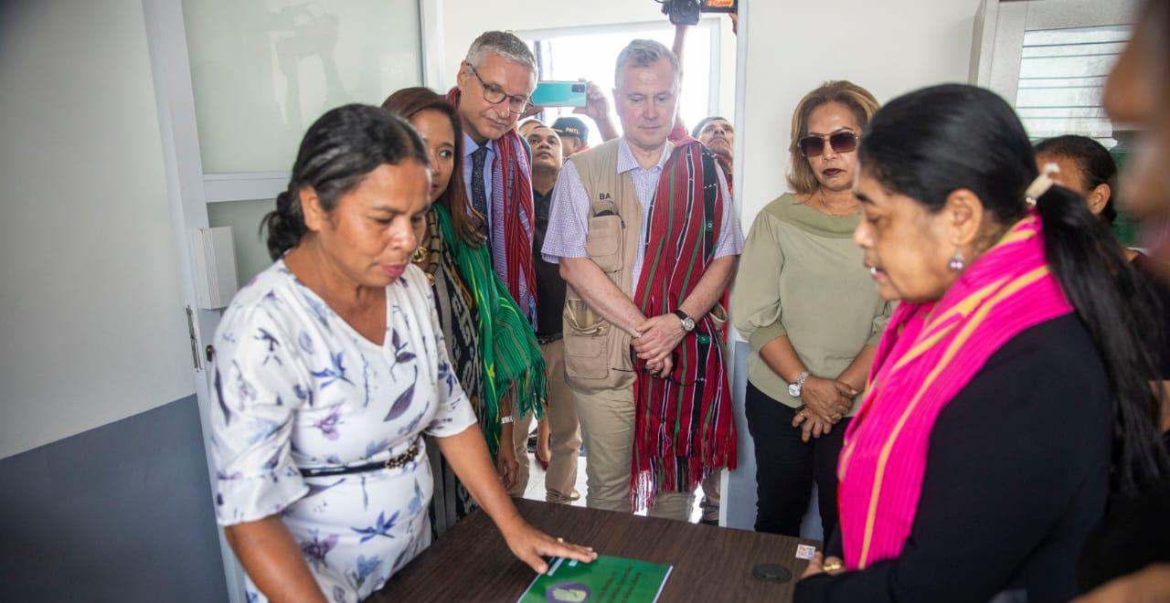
* **nearer item, pixel [45, 47] vs the black tie:** Pixel [45, 47]
* **the beige trousers near [556, 434] or pixel [22, 261] in front:** Pixel [22, 261]
* **further back: the pink and gold scarf or the man in beige vest:** The man in beige vest
* **pixel [143, 110] range from camera:** 1.58 meters
* **viewer distance to the black trousers near [790, 466]:** 1.71 meters
* **pixel [1047, 400]/the woman with sunglasses near [809, 312] farther from lens:** The woman with sunglasses near [809, 312]
* **spatial distance the woman with sunglasses near [809, 312] to the black tie near [479, 181]:** 0.75 meters
* **Euclidean distance the beige trousers near [556, 434] to the pink and gold scarf near [932, 382]:** 1.58 meters
